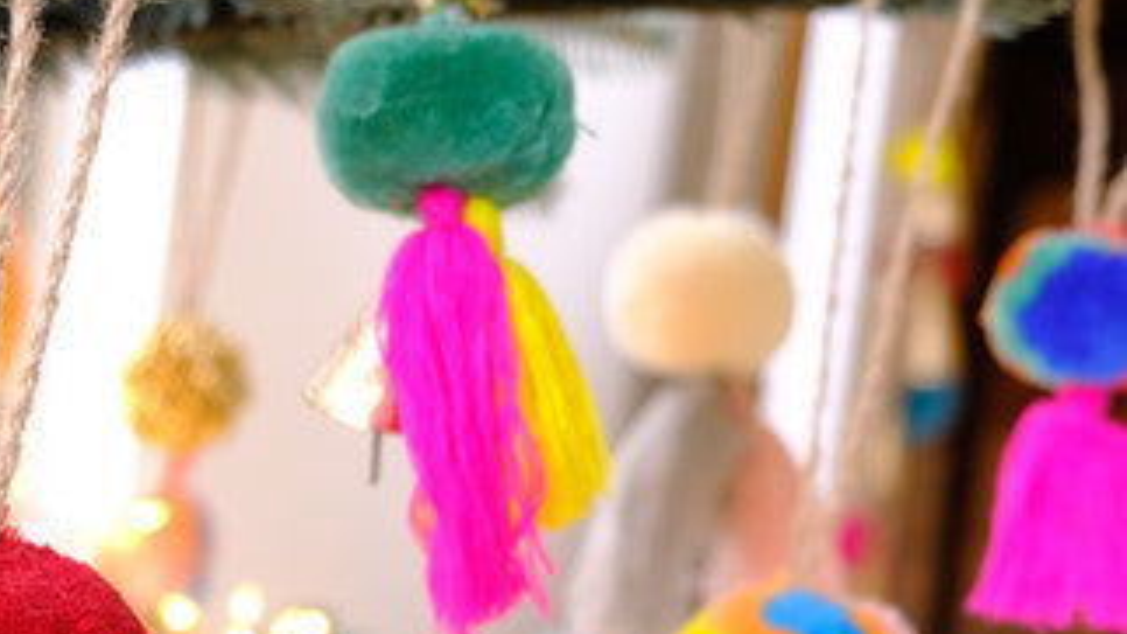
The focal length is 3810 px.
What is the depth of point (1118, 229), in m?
0.88
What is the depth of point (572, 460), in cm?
64.2
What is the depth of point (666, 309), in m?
0.94
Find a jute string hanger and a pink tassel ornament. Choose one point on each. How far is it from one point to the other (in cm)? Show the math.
Jute string hanger: pixel (12, 176), depth ≈ 55.2 cm
Pink tassel ornament: pixel (463, 302), depth ≈ 63.4 cm
Offset across the image ≈ 7.3 cm
Depth offset = 63.4 - 55.2 = 8.2 cm
Total distance = √(offset across the image² + depth offset²) = √(7.3² + 8.2²) = 11.0 cm
